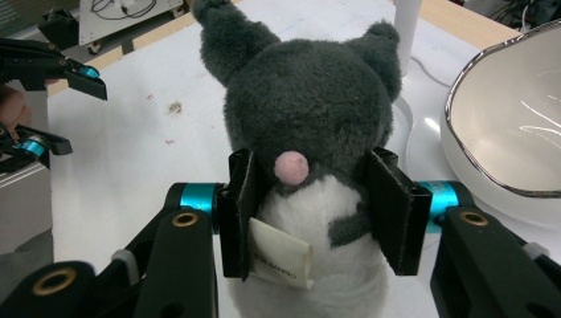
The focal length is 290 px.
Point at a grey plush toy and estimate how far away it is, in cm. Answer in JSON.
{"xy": [312, 93], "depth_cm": 8.1}
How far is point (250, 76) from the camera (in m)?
0.09
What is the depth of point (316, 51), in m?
0.09
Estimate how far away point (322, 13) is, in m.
0.43
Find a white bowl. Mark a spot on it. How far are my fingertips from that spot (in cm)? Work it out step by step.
Where the fingertips would meet: pixel (302, 175), depth ≈ 11.2 cm
White bowl: pixel (502, 118), depth ≈ 24.0 cm
Ahead = object depth - fingertip depth = 24.0 - 11.2 = 12.8 cm
Right of the fingertips ≈ 17.8 cm
Down from the fingertips ≈ -4.0 cm
Total distance = sqrt(ahead^2 + right^2 + down^2) = sqrt(12.8^2 + 17.8^2 + (-4.0)^2) = 22.3 cm
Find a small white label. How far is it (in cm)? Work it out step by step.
Position in the image: (281, 253)
Opposite edges: (249, 244), (309, 271)
Size in the image = sqrt((309 - 249)^2 + (271 - 244)^2) = 66 px
Actual size ≈ 1.8 cm
Distance = focal length * actual size / size in the image = 290 * 1.8 / 66 = 7.9 cm
